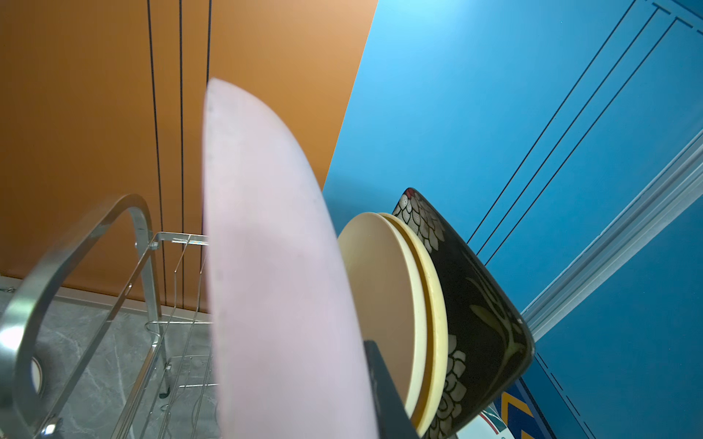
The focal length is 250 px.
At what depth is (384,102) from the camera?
14.84 inches

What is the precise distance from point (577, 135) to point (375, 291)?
45.3 centimetres

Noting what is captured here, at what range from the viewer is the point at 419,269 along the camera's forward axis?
0.614 feet

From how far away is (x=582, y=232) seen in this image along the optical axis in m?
0.511

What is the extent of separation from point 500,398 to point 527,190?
0.556m

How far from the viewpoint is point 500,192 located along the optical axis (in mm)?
460

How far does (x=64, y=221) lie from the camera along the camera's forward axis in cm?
46.3

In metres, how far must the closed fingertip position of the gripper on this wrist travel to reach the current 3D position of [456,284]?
0.163

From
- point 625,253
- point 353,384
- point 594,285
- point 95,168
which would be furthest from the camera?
point 594,285

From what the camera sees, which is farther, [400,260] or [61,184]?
[61,184]

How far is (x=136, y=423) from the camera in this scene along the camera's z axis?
1.307ft

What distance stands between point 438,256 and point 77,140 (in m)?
0.556

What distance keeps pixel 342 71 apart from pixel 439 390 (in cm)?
36.2

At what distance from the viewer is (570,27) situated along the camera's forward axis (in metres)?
0.337

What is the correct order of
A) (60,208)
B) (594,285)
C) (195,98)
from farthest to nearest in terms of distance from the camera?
(594,285)
(60,208)
(195,98)

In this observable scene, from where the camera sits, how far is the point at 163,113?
375 millimetres

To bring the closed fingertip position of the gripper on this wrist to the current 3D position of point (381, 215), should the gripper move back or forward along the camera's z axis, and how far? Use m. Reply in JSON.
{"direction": "forward", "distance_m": 0.153}

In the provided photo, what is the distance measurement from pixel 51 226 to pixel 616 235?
1100mm

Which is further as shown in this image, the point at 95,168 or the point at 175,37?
the point at 95,168

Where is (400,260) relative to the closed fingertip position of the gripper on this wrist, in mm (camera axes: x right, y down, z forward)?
(45, -16, 94)

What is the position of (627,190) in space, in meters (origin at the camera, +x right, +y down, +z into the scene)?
(0.536, -0.039, 0.464)

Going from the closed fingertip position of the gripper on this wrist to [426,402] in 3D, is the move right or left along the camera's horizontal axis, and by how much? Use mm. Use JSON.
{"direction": "right", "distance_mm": 55}

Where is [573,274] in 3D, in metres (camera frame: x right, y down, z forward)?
(0.510, 0.128, 0.546)

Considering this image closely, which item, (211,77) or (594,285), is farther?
(594,285)

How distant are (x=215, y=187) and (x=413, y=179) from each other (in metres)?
0.415

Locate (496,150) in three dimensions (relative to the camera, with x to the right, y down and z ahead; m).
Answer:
(0.262, -0.099, 0.420)

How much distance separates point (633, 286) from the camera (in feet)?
1.552
